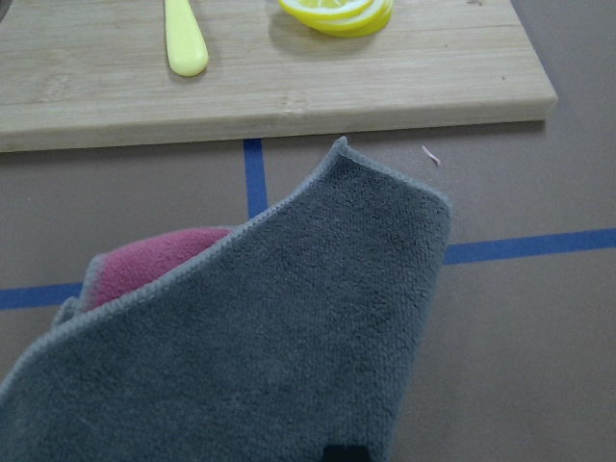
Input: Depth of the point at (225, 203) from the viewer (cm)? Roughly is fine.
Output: About 23 centimetres
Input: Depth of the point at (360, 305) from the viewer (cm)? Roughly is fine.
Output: About 18 centimetres
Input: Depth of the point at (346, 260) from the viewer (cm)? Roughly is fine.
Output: About 20 centimetres
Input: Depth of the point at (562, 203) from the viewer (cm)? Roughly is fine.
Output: About 22 centimetres
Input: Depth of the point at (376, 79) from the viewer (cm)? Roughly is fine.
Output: About 25 centimetres
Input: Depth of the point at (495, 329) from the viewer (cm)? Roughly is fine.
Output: About 19 centimetres
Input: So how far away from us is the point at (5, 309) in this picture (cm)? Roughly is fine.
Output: About 20 centimetres
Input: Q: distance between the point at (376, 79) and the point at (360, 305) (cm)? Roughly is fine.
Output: About 13 centimetres
